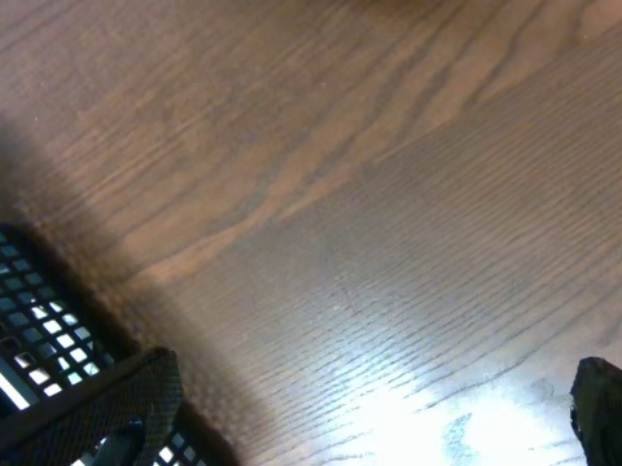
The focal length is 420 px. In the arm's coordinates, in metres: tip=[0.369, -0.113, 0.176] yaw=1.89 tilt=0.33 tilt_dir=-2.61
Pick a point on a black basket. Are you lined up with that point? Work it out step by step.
Black basket: at (49, 342)
Going straight down, the gripper lands at: (395, 255)
Offset right in the picture: about -0.212 m
Offset up in the picture: about -0.052 m
Picture right, in the arm's axes = (cos(yaw), sin(yaw)) = (cos(1.89), sin(1.89)) = (-0.314, 0.949)
Picture up, in the arm's axes = (-sin(yaw), cos(yaw)) = (-0.949, -0.314)
Move = offset right * picture right + offset up * picture up = -0.212 * (-0.314, 0.949) + (-0.052) * (-0.949, -0.314) = (0.116, -0.185) m
Goal = tip + move = (0.369, -0.113) + (0.116, -0.185) = (0.485, -0.298) m
Length of the move = sqrt(0.116^2 + (-0.185)^2) = 0.218 m
Lined up (within 0.02 m)? 0.218 >= 0.02, so no
